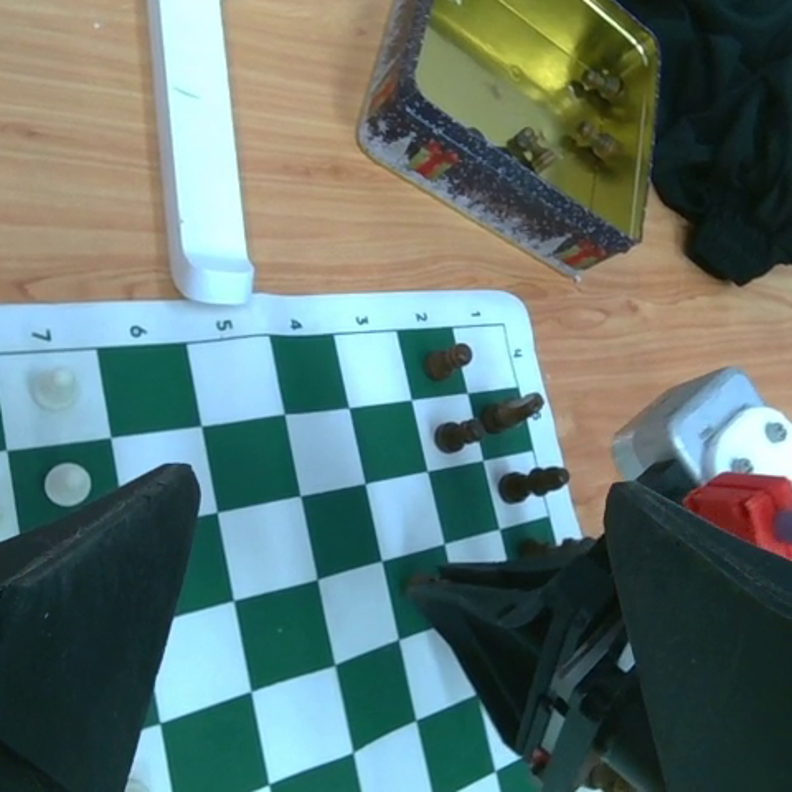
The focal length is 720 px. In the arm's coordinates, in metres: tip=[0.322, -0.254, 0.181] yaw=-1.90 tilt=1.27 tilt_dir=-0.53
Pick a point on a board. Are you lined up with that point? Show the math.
Board: pixel (251, 462)
Spot straight below the gripper: (178, 565)
Error right in the picture ≈ 0.027 m
Error up in the picture ≈ 0.046 m
Picture right, in the arm's axes = (cos(yaw), sin(yaw)) = (cos(-1.90), sin(-1.90)) = (-0.323, -0.946)
Picture up, in the arm's axes = (-sin(yaw), cos(yaw)) = (0.946, -0.323)
Move = error right · picture right + error up · picture up = 0.027 · (-0.323, -0.946) + 0.046 · (0.946, -0.323) = (0.035, -0.040) m
Target = tip + move = (0.322, -0.254) + (0.035, -0.040) = (0.357, -0.294) m
Distance to move = √(0.035² + (-0.040)²) = 0.053 m
Lined up (within 0.02 m)? 0.053 ≥ 0.02, so no
